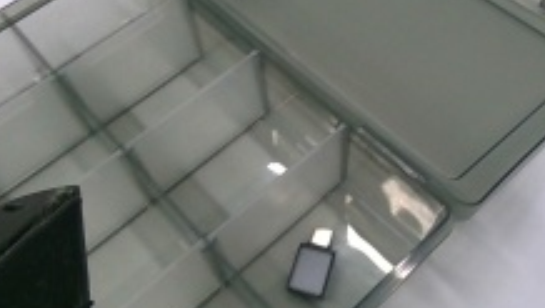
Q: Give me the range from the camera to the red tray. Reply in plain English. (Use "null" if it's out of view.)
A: null
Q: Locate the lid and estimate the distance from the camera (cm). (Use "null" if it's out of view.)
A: (393, 23), 26.5 cm
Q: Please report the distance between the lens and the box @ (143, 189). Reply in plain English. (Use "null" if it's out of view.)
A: Depth: 21.7 cm.
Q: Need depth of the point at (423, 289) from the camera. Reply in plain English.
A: Somewhere near 20.2 cm.
